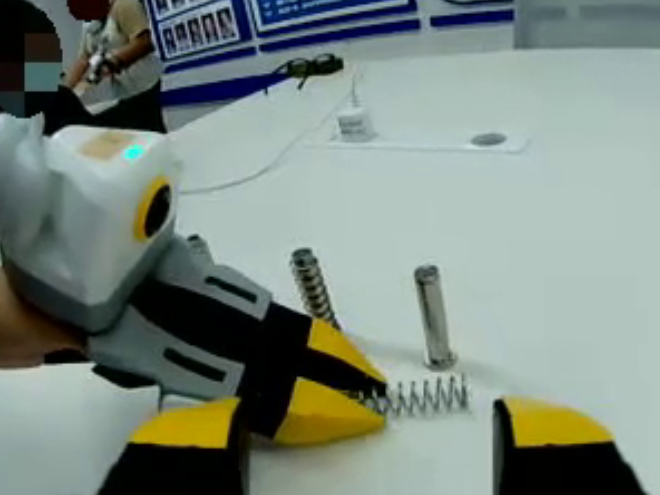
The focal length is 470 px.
- farther object (the spring @ (x=431, y=398) | the sprung pin @ (x=315, y=286)): sprung pin
- farther one between the surface at (x=99, y=221) and the surface at (x=529, y=366): surface at (x=529, y=366)
- shallower of the bare pin @ (x=435, y=313) and the surface at (x=183, y=137): bare pin @ (x=435, y=313)
- the surface at (x=355, y=68) or the surface at (x=649, y=402) in front: surface at (x=649, y=402)
- depth reading for the surface at (x=7, y=230) (cm): 14
- the surface at (x=493, y=179) depth (from camera) (cm): 40
